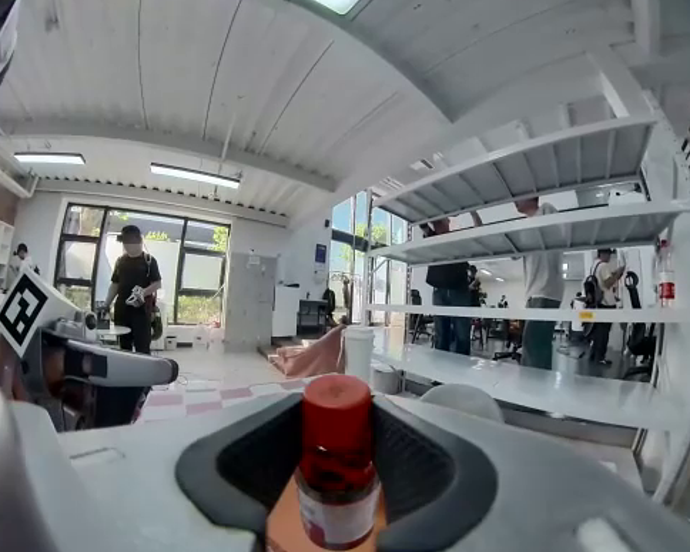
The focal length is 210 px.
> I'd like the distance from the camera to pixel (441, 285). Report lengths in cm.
186.3
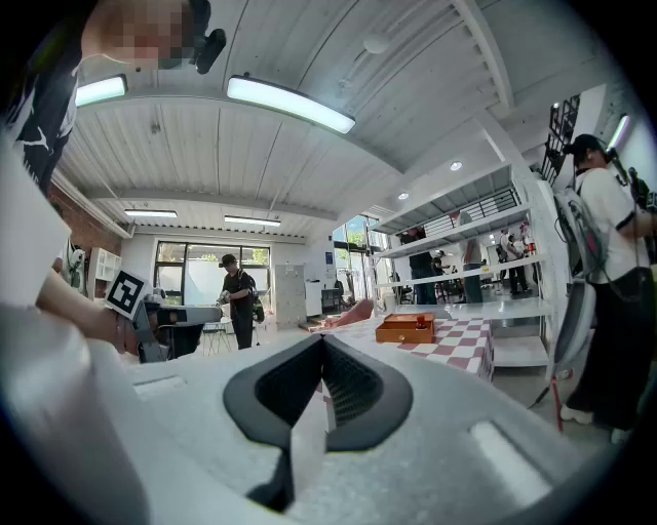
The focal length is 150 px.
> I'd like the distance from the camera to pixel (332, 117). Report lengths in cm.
113.1
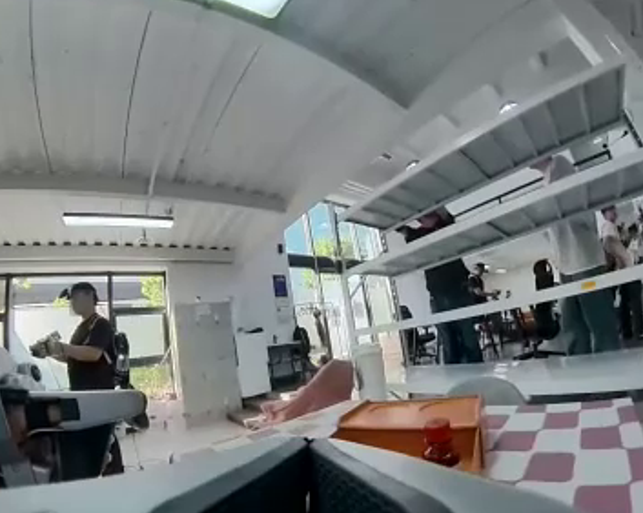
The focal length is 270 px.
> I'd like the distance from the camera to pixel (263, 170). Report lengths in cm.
297.8
